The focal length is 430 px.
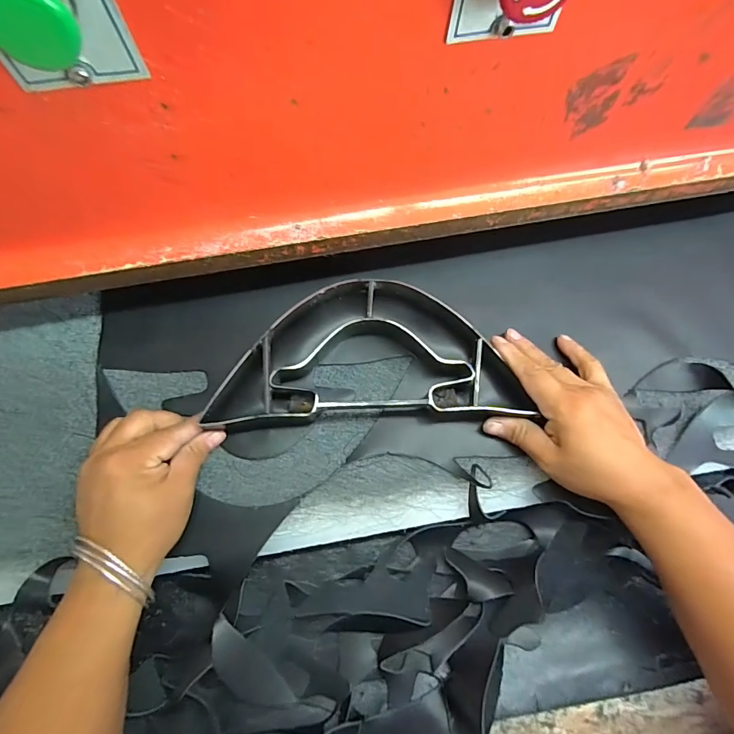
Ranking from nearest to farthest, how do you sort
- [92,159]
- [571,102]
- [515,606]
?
1. [92,159]
2. [571,102]
3. [515,606]

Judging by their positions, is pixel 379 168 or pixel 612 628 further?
pixel 612 628

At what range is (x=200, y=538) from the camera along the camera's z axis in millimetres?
330

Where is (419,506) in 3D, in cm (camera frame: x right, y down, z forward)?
(4.2, 11.2, 34.7)

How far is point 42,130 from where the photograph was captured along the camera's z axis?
235mm

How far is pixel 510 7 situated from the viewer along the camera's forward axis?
195mm

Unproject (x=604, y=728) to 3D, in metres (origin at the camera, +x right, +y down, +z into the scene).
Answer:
(0.177, 0.270, 0.322)

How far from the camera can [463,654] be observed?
336 millimetres

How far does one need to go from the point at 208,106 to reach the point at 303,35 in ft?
0.217

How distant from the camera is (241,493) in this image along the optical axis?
0.343m

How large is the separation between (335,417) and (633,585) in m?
0.288

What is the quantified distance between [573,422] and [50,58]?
0.355 meters

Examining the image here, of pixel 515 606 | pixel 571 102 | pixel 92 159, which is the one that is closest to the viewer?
pixel 92 159

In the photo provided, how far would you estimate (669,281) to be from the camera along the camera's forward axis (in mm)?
424

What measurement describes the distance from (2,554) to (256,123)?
1.166ft

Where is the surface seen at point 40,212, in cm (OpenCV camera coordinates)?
(-21.6, -10.2, 28.5)

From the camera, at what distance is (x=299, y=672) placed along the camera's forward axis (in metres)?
0.330

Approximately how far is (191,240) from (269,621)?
30.3 cm

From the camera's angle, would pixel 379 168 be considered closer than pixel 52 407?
Yes

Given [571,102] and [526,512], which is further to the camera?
[526,512]

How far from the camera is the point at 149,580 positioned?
28.9 centimetres

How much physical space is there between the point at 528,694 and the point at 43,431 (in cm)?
43.0

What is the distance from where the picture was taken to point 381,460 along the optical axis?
0.356 meters
